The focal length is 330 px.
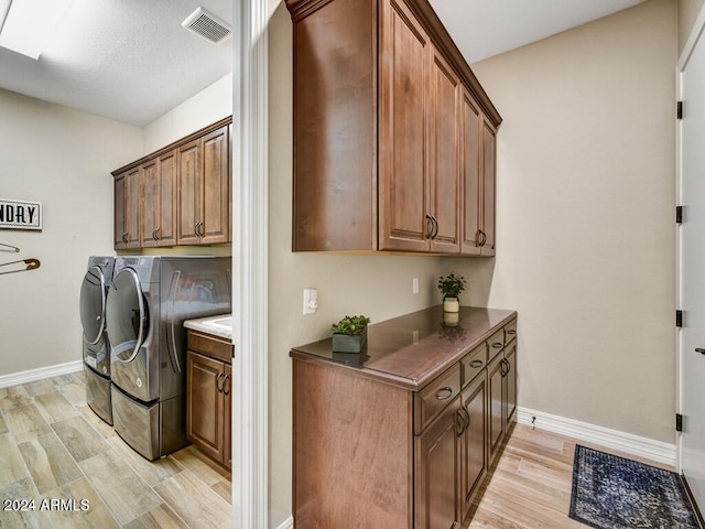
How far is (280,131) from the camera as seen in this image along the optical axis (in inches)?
57.7

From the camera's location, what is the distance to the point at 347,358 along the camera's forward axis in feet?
4.50

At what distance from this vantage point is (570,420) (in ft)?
7.87

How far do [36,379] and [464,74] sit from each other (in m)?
4.83

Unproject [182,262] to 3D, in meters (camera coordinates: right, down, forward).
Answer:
(-1.11, -0.01, 2.17)

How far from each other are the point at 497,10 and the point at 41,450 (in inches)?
165

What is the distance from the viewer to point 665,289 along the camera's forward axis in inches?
81.5

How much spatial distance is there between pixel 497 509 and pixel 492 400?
519 millimetres

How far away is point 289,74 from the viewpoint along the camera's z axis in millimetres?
1513

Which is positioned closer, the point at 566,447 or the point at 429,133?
the point at 429,133

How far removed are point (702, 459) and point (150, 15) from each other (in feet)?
13.5

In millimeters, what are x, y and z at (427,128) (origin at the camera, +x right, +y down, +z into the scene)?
(360, -650, 1585)

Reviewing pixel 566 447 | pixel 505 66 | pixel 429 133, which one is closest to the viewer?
pixel 429 133

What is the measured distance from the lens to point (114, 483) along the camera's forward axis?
6.26 ft

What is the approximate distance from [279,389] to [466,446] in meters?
0.89

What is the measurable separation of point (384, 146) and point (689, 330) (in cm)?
199

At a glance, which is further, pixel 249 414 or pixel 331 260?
pixel 331 260

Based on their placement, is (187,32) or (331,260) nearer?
(331,260)

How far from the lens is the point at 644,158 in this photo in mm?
2129

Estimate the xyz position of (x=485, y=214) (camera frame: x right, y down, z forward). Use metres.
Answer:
(0.96, -0.36, 2.40)

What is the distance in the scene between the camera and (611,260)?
224cm

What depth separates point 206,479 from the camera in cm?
196

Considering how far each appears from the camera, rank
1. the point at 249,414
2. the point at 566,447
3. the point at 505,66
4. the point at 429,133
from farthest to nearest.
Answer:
the point at 505,66, the point at 566,447, the point at 429,133, the point at 249,414
